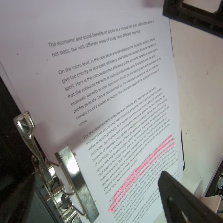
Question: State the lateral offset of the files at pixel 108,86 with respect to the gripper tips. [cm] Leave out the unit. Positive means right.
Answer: 1.6

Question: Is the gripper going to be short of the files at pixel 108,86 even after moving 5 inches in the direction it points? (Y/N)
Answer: N

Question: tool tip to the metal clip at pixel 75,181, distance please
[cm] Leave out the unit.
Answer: 1.4

